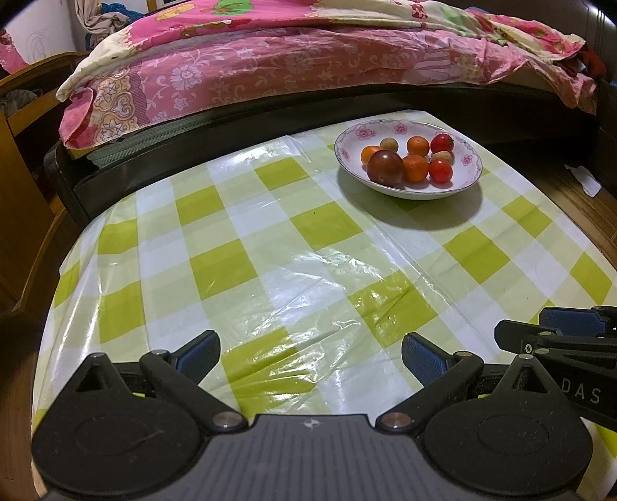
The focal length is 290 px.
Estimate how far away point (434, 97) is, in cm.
44.0
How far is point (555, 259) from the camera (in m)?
0.23
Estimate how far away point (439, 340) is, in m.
0.20
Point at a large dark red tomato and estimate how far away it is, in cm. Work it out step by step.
Pixel: (385, 167)
Edges: (367, 161), (404, 173)
Apparent size = √((404 − 367)² + (173 − 161)²) = 39 px
True size ≈ 4.1 cm
Distance = focal length × true size ÷ apparent size = 290 × 4.1 ÷ 39 = 30.5 cm
